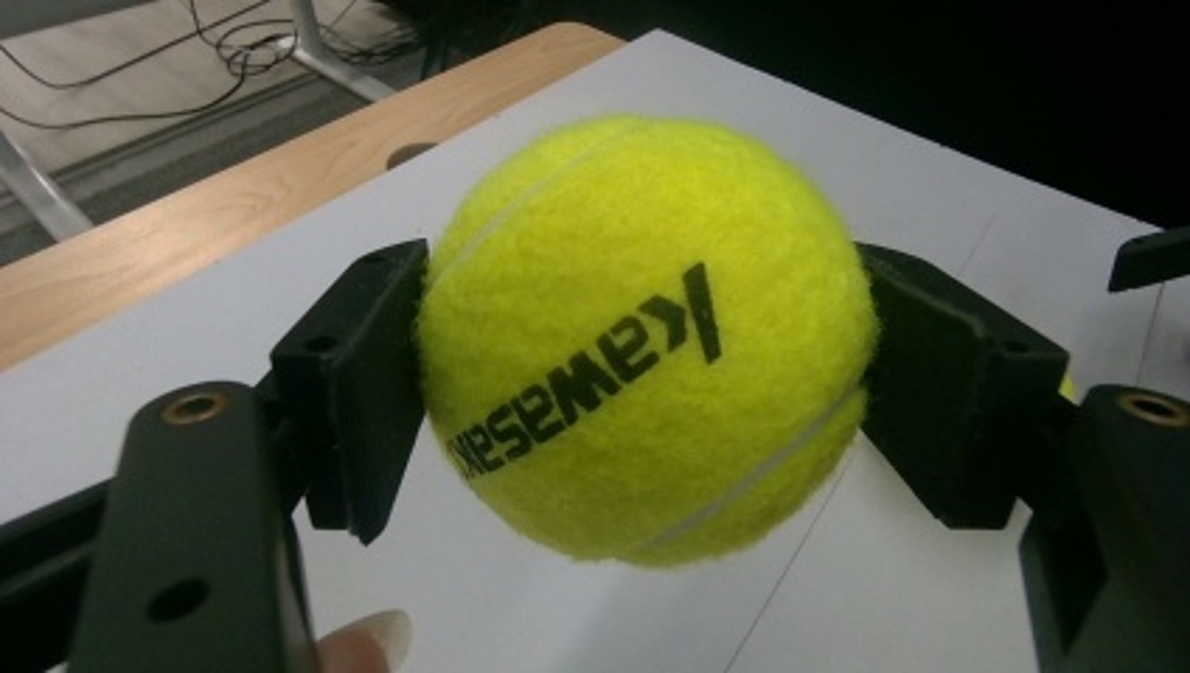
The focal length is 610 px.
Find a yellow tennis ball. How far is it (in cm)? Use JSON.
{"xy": [646, 321], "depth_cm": 7.9}
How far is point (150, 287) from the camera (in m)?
0.323
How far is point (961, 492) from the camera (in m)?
0.082
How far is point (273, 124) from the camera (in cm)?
157.9
